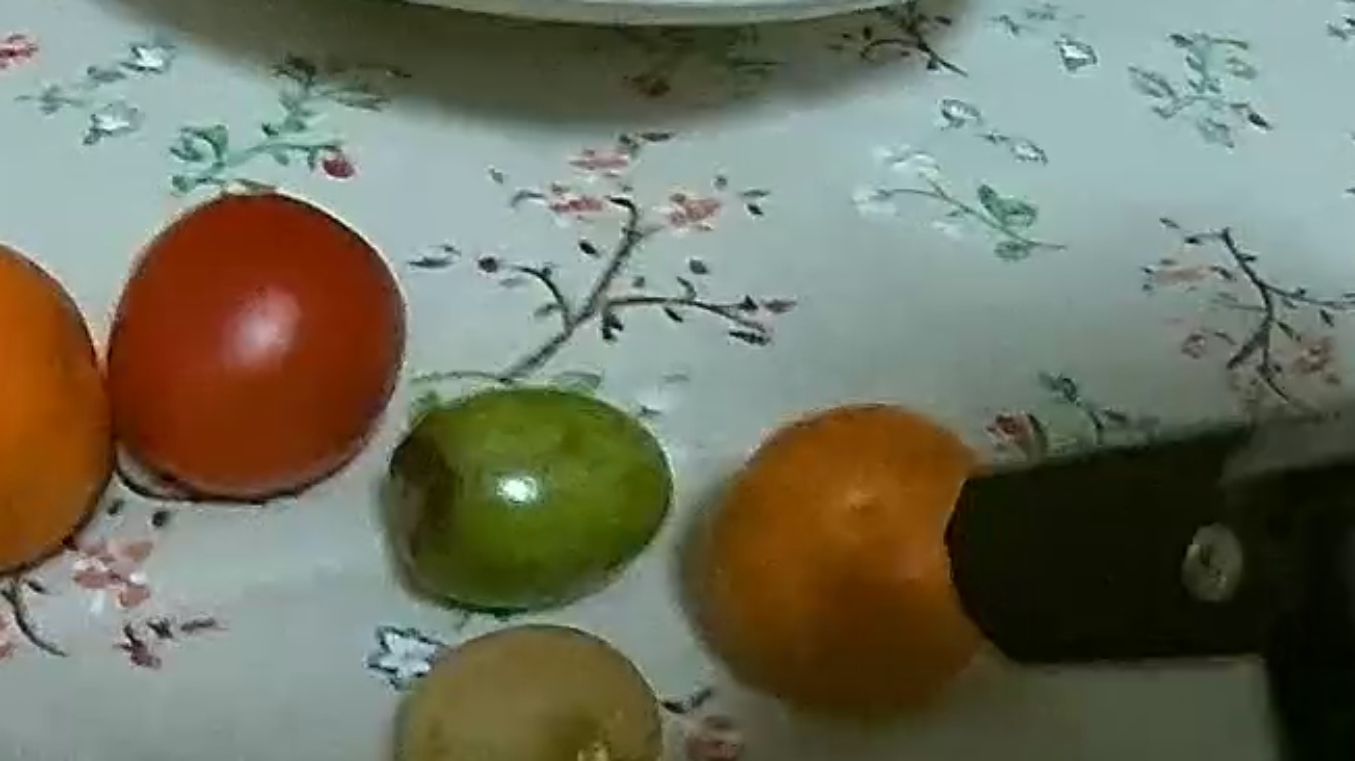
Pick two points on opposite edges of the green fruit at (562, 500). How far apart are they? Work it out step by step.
Physical span ≈ 3.5 cm
Edges: (389, 500), (670, 500)
Span in the image = 670 − 389 = 281 px
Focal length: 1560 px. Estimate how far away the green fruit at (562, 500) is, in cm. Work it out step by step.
Depth = focal length × physical span / span in the image = 1560 × 3.5 / 281 = 19.4 cm
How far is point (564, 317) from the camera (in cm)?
23.5
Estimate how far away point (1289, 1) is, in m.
0.36
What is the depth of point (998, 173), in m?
0.28
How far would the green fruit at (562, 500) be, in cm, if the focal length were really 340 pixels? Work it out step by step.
Depth = focal length × physical span / span in the image = 340 × 3.5 / 281 = 4.2 cm
